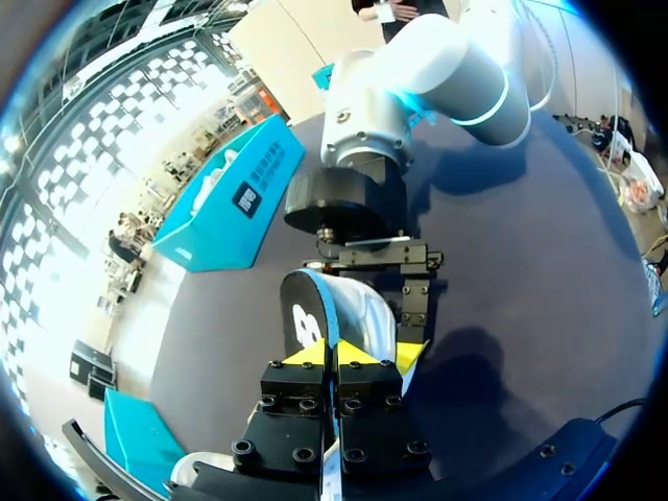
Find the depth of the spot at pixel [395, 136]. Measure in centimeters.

17.2 cm

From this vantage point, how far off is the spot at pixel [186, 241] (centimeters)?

34.4 cm

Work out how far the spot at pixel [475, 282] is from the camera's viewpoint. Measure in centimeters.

19.0 cm

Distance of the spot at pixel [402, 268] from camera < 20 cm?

yes

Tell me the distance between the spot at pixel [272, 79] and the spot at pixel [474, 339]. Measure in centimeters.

264.4 cm

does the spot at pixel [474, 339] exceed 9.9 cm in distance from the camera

yes

